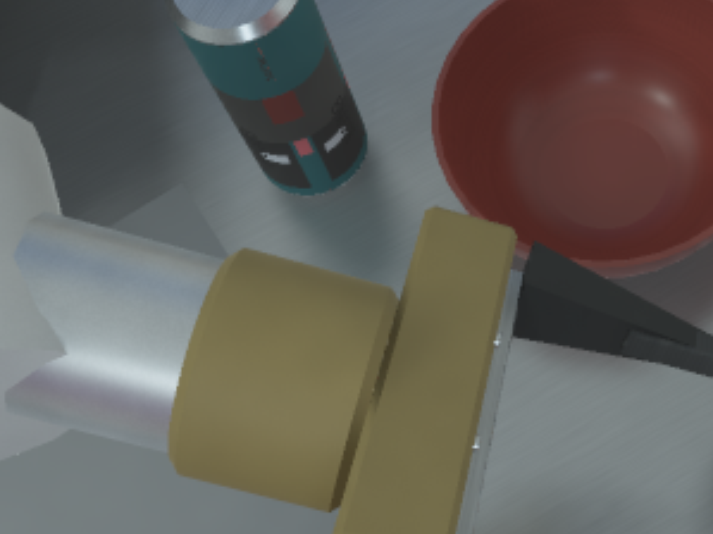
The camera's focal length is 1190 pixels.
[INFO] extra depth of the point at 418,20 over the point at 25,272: 304mm
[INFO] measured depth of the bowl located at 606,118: 558mm
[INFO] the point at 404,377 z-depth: 298mm
